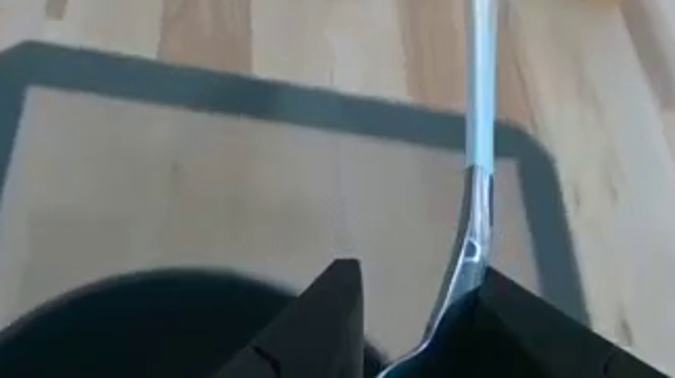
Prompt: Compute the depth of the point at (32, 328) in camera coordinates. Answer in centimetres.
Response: 19.0 cm

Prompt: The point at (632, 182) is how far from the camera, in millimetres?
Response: 388 mm

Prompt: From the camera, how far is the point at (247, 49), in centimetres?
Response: 34.6 cm

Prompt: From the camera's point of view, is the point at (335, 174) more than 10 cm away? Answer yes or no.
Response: yes

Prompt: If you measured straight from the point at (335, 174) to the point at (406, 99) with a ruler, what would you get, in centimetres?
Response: 6.8 cm

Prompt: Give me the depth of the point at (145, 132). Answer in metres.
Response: 0.305 m

